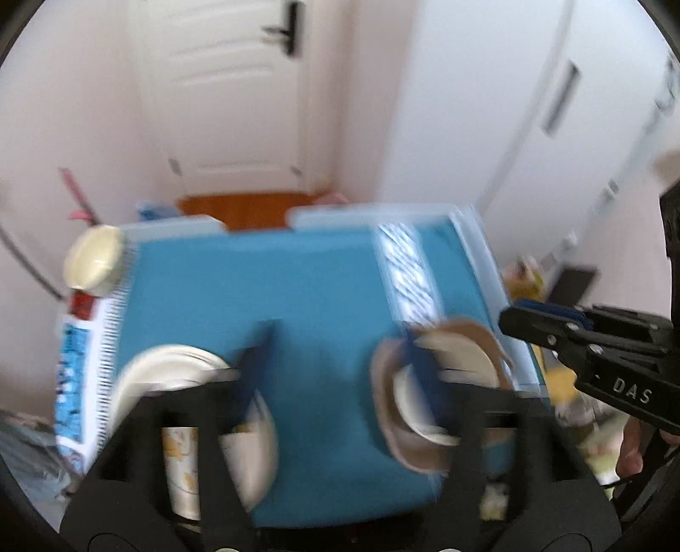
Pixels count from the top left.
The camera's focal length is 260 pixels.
- Camera-to-spot at pixel (369, 476) range (mm)? Leave out the unit.
= 233
- How far does the spot at pixel (253, 142) sit from the spot at pixel (364, 387) (mm)? Leave out the unit.
= 1214
- What's the z-distance of the spot at pixel (364, 387) from the camera (mm)? Leave out the unit.
= 298
- What depth would a depth sensor at the camera report for the spot at pixel (262, 185) (mm)? Leave out the unit.
= 1392
- Relative to the camera, is the spot at pixel (148, 343) nearer than the spot at pixel (161, 186)? Yes or no?
= yes
- Which is farther away in this picture, the spot at pixel (253, 142) or the spot at pixel (303, 306)?
= spot at pixel (253, 142)
